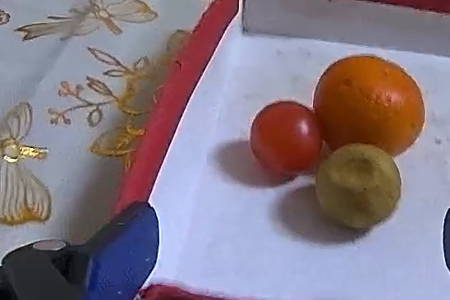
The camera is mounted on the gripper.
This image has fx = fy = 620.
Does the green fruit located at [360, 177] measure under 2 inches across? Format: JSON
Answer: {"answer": true}
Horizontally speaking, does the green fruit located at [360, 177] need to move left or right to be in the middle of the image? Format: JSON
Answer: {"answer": "left"}
